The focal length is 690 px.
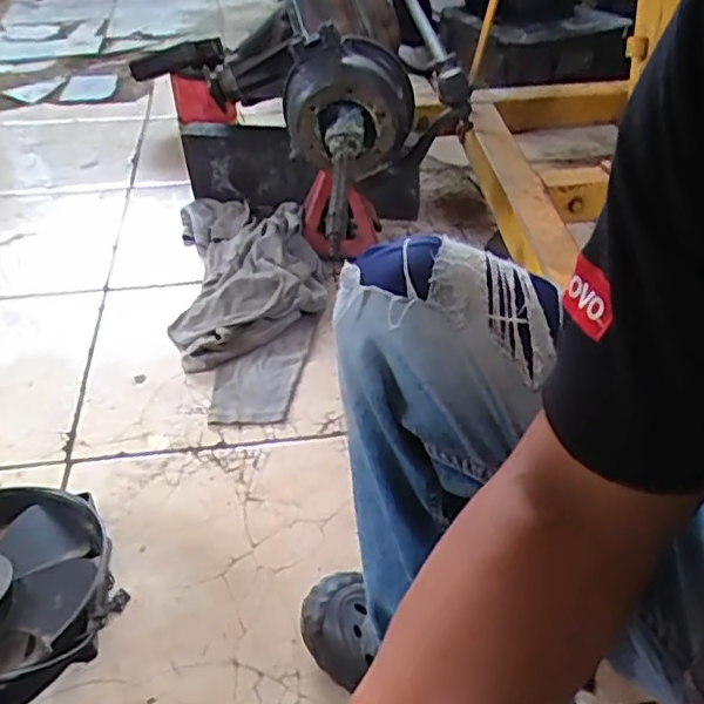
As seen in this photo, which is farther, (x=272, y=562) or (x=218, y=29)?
(x=218, y=29)

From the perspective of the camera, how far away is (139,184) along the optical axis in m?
1.368

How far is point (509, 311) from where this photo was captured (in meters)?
0.441

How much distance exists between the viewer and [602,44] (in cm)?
135.0

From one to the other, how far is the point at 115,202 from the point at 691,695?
142.0 centimetres

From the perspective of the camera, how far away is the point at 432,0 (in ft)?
4.534

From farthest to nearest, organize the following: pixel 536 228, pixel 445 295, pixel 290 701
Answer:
pixel 536 228, pixel 290 701, pixel 445 295

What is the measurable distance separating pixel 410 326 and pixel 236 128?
95.8 cm

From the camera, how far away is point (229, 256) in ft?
3.764

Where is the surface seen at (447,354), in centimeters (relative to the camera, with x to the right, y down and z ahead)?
(5.9, 0.2, 43.2)

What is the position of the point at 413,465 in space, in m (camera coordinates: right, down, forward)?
(0.041, 0.075, 0.461)

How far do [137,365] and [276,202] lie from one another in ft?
1.328

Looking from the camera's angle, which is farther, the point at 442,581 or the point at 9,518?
the point at 9,518

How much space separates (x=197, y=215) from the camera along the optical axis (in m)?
1.200

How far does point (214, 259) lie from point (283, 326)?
0.210 m

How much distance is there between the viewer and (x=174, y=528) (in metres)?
0.809

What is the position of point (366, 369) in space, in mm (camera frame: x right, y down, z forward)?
(10, 11, 455)

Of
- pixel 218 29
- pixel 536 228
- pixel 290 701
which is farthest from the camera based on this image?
pixel 218 29

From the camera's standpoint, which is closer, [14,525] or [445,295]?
[445,295]

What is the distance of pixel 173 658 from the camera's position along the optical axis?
698 millimetres

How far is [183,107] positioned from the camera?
1.242 m

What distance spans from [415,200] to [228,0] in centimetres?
72.1

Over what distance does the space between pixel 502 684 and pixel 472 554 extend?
0.189ft
